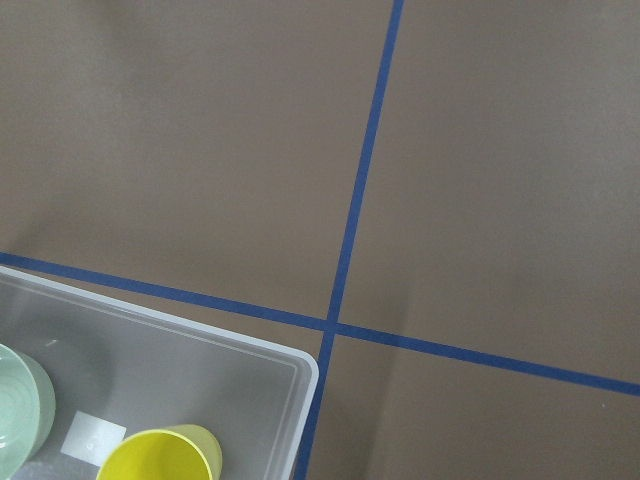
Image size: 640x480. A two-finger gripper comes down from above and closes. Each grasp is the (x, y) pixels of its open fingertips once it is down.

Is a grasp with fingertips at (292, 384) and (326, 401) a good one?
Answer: Yes

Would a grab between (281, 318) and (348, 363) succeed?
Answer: No

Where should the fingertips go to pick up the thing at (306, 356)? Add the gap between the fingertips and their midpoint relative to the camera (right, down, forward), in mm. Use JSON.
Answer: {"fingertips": [[294, 375], [329, 359]], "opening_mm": 32, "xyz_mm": [-7, 104, 388]}

